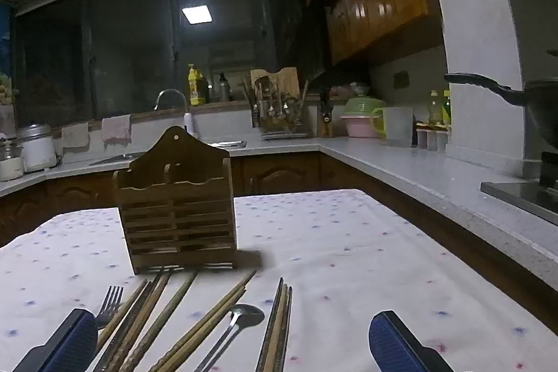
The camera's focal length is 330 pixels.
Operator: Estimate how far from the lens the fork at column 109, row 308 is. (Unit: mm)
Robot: 331 mm
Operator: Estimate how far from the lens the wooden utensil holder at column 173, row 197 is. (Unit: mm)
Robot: 389 mm
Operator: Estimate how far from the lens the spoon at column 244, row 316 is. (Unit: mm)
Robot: 303 mm
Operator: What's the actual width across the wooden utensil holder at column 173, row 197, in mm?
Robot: 148 mm
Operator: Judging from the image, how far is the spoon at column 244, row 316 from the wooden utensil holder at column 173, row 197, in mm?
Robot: 169 mm
